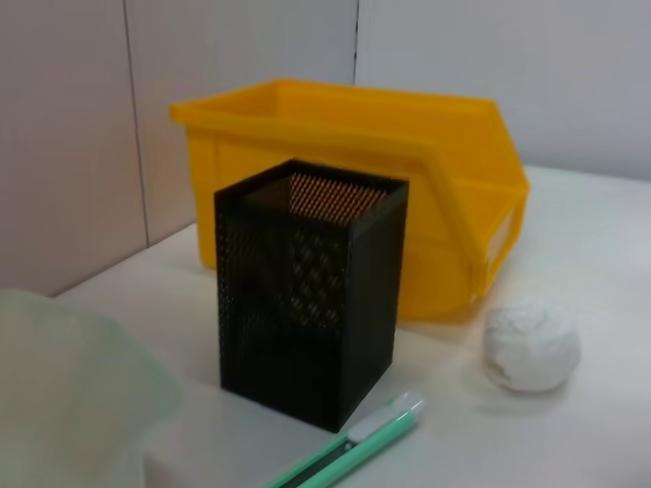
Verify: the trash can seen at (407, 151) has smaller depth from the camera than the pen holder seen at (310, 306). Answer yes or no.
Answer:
No.
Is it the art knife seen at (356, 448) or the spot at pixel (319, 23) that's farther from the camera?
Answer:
The spot at pixel (319, 23) is further.
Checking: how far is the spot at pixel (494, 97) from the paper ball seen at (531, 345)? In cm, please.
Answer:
The distance is about 50.1 centimeters.
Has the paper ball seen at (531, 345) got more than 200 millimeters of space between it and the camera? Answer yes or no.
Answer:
Yes.
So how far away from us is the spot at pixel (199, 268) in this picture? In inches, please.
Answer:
That's 18.3 inches.
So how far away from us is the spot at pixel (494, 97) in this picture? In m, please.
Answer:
Roughly 0.752 meters from the viewpoint.
